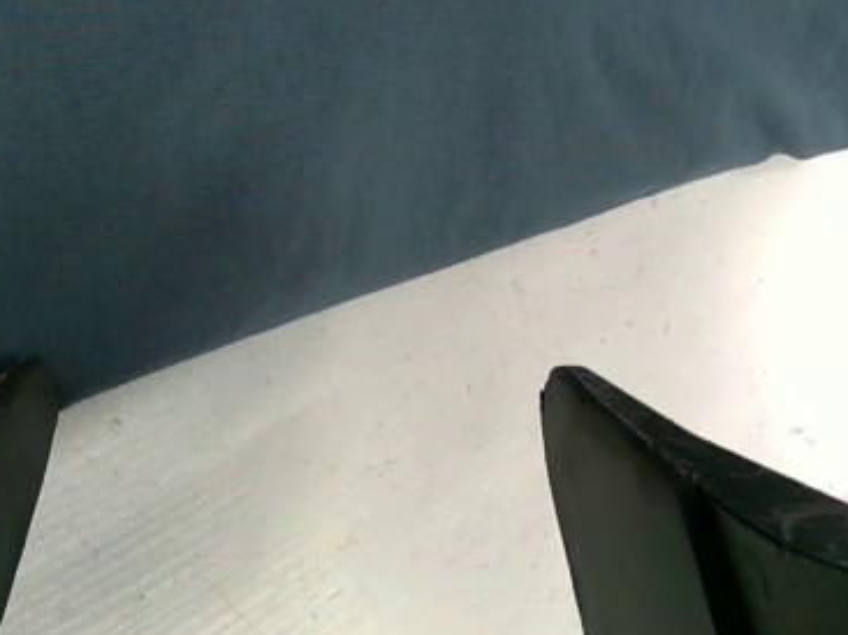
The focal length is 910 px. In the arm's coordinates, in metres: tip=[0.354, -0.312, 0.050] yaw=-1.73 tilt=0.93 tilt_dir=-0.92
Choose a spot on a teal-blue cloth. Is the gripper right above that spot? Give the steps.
Teal-blue cloth: pixel (100, 47)
Going straight down, the gripper lands at: (192, 342)
Gap right in the image: about -0.016 m
Gap up in the image: about 0.053 m
Image right, in the arm's axes = (cos(yaw), sin(yaw)) = (cos(-1.73), sin(-1.73)) = (-0.159, -0.987)
Image up, in the arm's axes = (-sin(yaw), cos(yaw)) = (0.987, -0.159)
Move = gap right * image right + gap up * image up = -0.016 * (-0.159, -0.987) + 0.053 * (0.987, -0.159) = (0.055, 0.007) m
Target = tip + move = (0.354, -0.312) + (0.055, 0.007) = (0.409, -0.305) m
Distance to move = sqrt(0.055^2 + 0.007^2) = 0.055 m
Lined up (within 0.02 m)? 0.055 >= 0.02, so no
